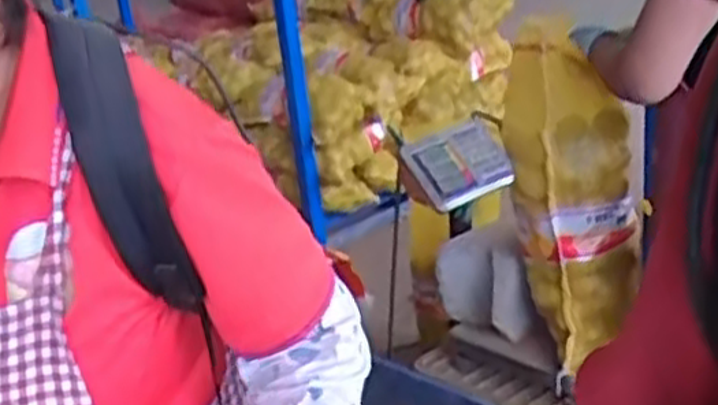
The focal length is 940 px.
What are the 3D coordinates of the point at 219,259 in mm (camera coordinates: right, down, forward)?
(-118, 48, 796)

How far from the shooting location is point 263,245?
80.7 centimetres

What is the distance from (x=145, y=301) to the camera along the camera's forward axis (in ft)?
2.511

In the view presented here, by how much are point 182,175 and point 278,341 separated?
0.186 meters

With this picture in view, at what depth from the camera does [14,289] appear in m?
0.733

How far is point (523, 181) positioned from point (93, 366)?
1.261 m

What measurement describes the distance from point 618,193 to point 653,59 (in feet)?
1.519

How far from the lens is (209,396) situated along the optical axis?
0.870m

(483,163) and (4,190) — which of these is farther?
(483,163)

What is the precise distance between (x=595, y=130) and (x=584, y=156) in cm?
5.3

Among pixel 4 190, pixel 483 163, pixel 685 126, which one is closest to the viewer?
pixel 4 190

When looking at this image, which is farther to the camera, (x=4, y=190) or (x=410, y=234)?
(x=410, y=234)

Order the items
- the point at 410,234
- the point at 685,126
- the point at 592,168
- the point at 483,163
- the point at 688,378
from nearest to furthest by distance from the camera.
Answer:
1. the point at 688,378
2. the point at 685,126
3. the point at 592,168
4. the point at 483,163
5. the point at 410,234

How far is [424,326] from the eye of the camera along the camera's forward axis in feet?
8.498

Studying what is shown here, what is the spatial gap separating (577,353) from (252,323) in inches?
47.52

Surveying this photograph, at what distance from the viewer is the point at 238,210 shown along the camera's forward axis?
798 mm

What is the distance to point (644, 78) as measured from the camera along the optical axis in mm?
1421

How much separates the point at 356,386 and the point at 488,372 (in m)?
1.402

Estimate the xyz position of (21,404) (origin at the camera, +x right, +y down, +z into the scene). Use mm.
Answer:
(-262, 156, 728)

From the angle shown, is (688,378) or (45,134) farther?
(45,134)

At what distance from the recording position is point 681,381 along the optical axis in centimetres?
34.5

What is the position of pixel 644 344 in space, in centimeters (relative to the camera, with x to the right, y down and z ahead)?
(10.9, 5.4, 35.7)

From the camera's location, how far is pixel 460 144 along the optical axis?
215.5 centimetres
